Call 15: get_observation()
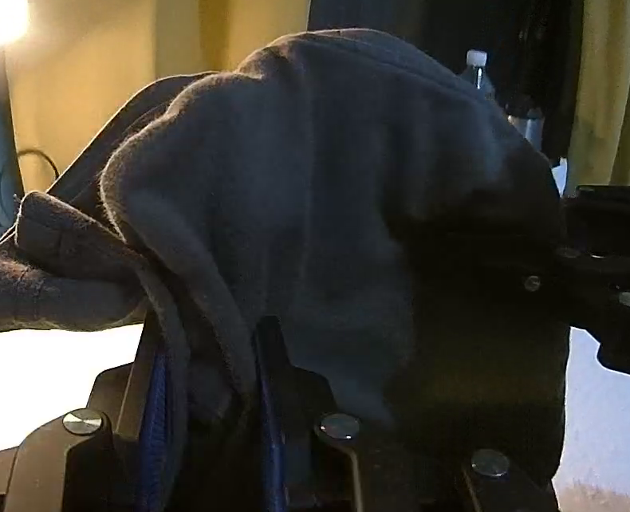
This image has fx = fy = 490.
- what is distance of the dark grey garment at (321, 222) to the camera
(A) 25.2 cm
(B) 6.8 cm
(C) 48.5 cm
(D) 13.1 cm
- D
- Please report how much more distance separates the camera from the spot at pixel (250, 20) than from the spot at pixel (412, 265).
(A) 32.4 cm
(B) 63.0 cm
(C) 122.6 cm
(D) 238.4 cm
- A
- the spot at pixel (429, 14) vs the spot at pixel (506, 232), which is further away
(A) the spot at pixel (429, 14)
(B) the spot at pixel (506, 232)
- A
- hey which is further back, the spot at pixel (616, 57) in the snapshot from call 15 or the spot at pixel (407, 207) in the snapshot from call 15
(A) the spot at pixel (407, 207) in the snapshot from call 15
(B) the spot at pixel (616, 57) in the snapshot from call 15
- B
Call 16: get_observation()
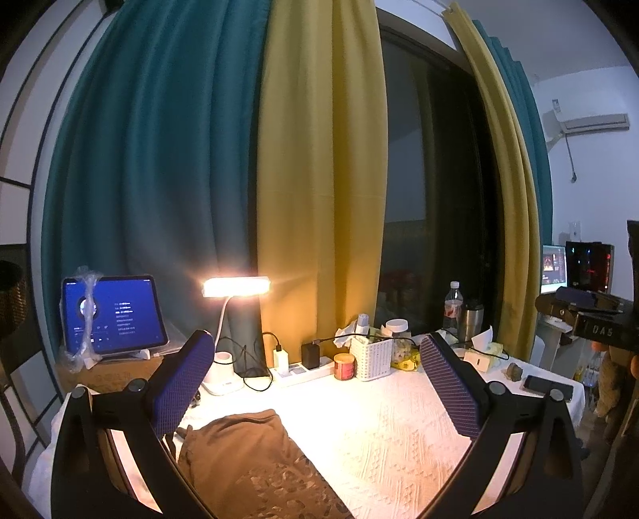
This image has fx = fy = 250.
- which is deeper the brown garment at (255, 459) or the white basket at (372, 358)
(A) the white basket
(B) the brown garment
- A
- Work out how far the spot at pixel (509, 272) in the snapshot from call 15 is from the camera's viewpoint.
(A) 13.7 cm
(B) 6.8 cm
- A
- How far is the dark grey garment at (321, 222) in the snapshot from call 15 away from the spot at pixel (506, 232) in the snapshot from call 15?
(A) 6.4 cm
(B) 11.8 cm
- A
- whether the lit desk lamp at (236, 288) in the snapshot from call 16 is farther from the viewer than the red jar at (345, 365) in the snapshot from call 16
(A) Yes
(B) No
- B
